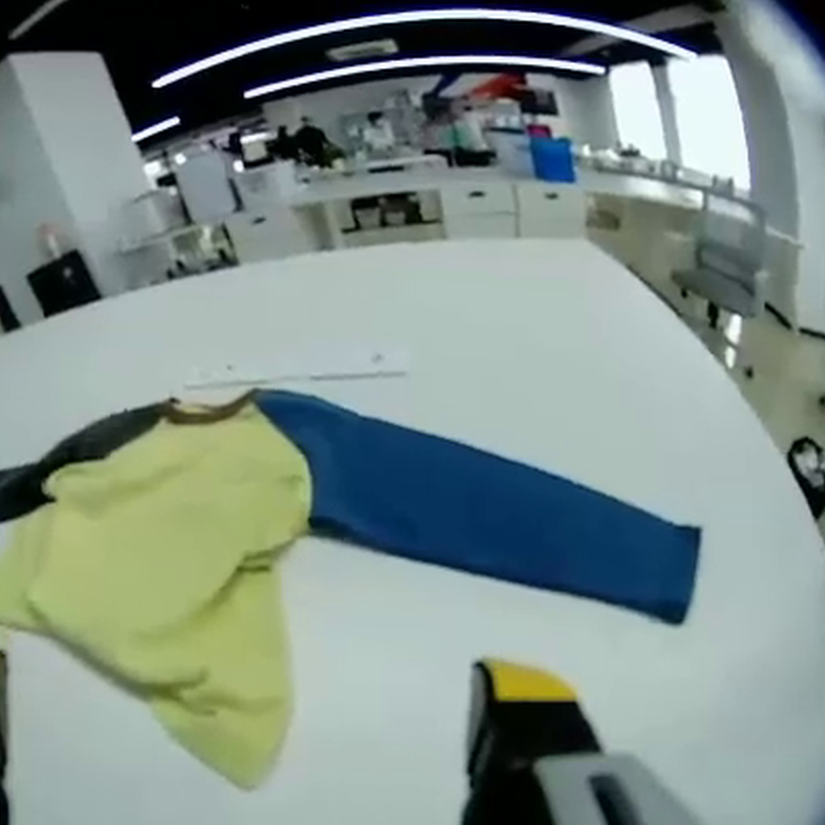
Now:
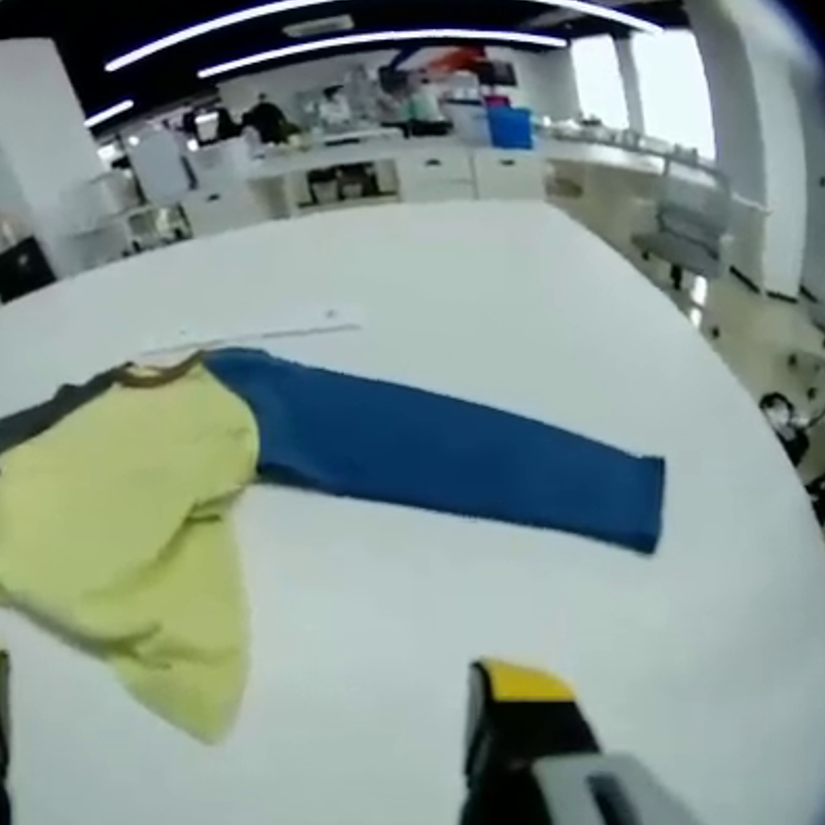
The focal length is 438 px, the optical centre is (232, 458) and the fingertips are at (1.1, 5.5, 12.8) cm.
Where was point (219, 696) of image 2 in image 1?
[261, 745]
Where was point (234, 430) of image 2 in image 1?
[287, 478]
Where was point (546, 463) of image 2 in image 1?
[587, 529]
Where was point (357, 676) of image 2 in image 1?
[394, 732]
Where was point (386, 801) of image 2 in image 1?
out of view
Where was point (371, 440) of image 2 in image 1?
[421, 497]
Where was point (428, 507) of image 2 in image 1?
[473, 571]
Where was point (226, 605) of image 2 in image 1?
[272, 658]
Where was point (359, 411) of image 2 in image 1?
[409, 466]
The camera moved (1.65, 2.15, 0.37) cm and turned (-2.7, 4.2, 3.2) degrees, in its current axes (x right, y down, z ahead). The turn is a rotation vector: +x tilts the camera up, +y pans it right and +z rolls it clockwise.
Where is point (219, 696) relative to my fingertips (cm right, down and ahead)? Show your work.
In image 1: (261, 745)
Lens distortion: too large to triangulate
Estimated depth ≈ 21.1 cm
Right of the camera ≈ -0.7 cm
Down from the camera ≈ 12.8 cm
Offset = (right, down, depth) - fingertips = (-0.7, 12.8, 21.1) - (1.1, 5.5, 12.8) = (-1.8, 7.3, 8.3) cm
Between the fingers? no
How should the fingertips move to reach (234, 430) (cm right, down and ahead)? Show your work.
In image 1: (287, 478)
Lens distortion: small
Without the rotation = (287, 478) rotated by (2.7, -4.2, -3.2) degrees = (255, 455)
Shift in y = 455 - 430 = 25 px
Pixels from centre = 455 - 458 = -3 px
Depth = (focal length · move down - pixels from centre · move ahead) / shift = (438 · 2.15 - (-3) · 0.37) / 25 = (941.7 - (-1.11)) / 25 = 942.81 / 25 = 37.7 cm
Right of the camera = (x - centre x) · depth / focal length = (234 - 232) · 37.7 / 438 = 0.2 cm
Down from the camera = (y - centre y) · depth / focal length = (430 - 458) · 37.7 / 438 = -2.4 cm
Offset = (right, down, depth) - fingertips = (0.2, -2.4, 37.7) - (1.1, 5.5, 12.8) = (-0.9, -7.9, 24.9) cm
Between the fingers? no
